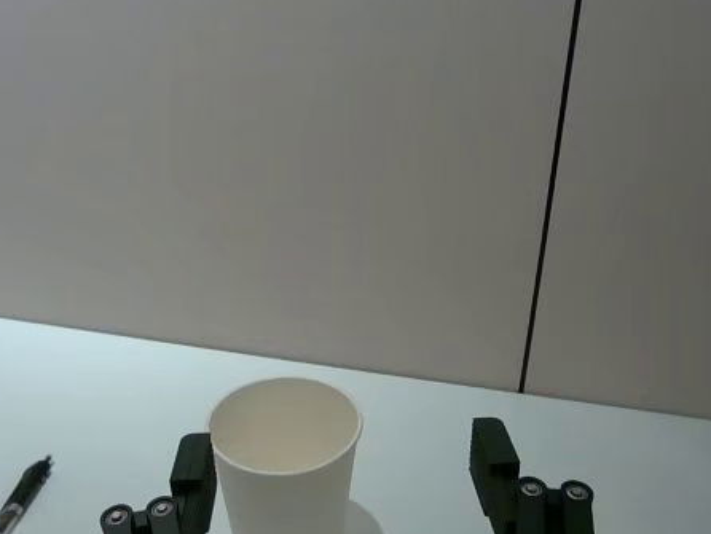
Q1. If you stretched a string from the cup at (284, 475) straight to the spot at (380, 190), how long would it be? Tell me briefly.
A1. Estimated: 26.6 centimeters.

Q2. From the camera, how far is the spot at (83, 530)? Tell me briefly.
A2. Estimated at 42.3 centimeters.

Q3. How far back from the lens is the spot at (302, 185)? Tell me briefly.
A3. Approximately 53.0 centimeters.

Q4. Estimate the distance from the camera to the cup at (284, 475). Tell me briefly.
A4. Approximately 31.6 centimeters.

